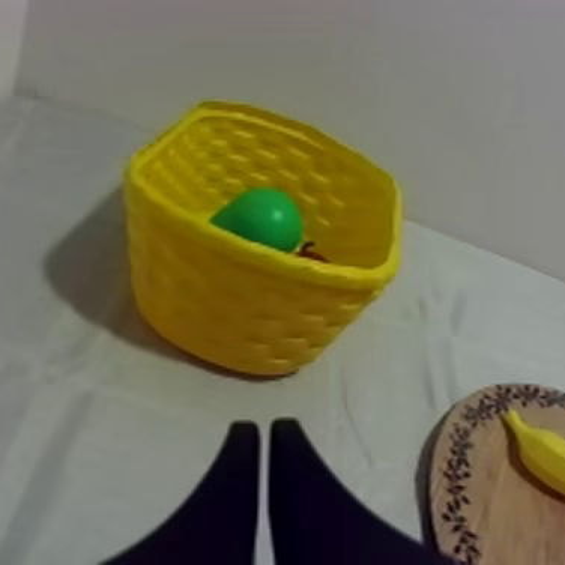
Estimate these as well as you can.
To reach the basket at (248, 302), which way would the round patterned wooden board at (505, 522) need to slide across the image, right or left?
left
Assess: is the basket at (248, 302) narrow enough for a finger spread of 35 centimetres?
yes
Down or up: in the picture, where is the round patterned wooden board at (505, 522) compared with the basket at (248, 302)?
down
